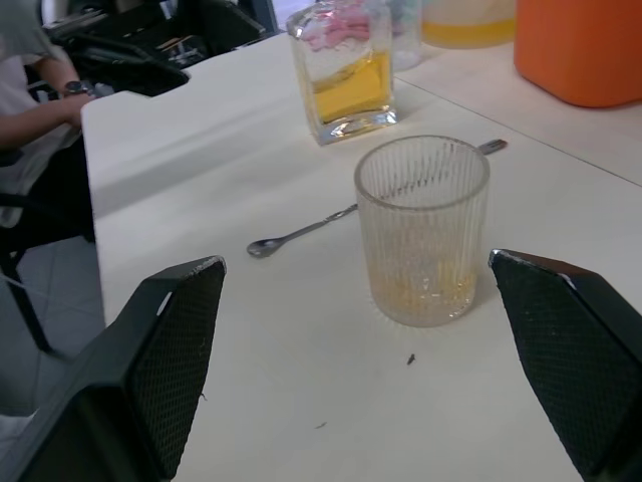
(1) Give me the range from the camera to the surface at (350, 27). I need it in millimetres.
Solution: roughly 357 millimetres
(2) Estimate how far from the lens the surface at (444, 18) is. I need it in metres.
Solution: roughly 0.522 metres
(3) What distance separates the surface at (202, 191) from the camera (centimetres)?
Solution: roughly 38.8 centimetres
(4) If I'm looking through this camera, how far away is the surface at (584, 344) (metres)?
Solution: roughly 0.068 metres
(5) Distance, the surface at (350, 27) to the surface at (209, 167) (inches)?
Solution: roughly 7.7 inches
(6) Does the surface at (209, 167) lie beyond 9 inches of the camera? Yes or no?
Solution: yes
